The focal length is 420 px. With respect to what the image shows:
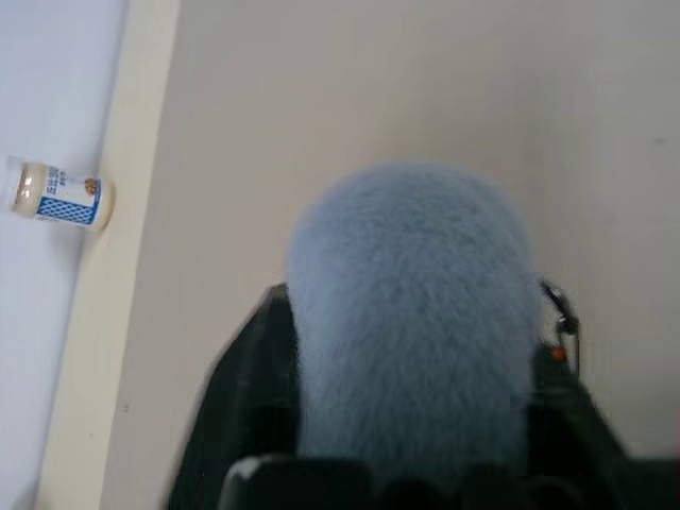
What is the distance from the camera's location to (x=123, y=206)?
0.362 meters

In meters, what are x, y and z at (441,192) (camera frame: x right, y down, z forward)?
(0.016, -0.010, 0.064)

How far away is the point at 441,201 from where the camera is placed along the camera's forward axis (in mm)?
64

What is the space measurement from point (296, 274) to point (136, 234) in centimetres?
30.0

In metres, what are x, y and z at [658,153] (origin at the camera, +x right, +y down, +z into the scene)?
(0.072, -0.024, 0.093)

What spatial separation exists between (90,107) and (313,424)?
532 mm

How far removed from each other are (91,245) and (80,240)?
1.85 inches

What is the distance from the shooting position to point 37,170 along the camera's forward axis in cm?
36.6

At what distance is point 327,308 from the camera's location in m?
0.061

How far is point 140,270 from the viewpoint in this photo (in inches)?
12.11

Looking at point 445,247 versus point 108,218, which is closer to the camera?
point 445,247

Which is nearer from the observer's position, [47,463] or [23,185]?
[23,185]

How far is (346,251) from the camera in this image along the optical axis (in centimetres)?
6.2

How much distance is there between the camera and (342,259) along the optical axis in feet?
0.202

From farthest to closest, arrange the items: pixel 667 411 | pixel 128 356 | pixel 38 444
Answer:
pixel 38 444
pixel 128 356
pixel 667 411

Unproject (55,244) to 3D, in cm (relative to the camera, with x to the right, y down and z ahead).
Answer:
(-30.3, -1.6, 44.4)

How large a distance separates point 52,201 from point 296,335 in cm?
39.6

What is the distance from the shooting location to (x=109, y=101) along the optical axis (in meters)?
0.479

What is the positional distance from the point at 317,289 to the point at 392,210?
1.6cm

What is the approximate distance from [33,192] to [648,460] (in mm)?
441

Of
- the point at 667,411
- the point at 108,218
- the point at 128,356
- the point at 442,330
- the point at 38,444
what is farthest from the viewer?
the point at 38,444

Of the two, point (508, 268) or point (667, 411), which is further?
point (667, 411)

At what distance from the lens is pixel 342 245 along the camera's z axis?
0.204ft
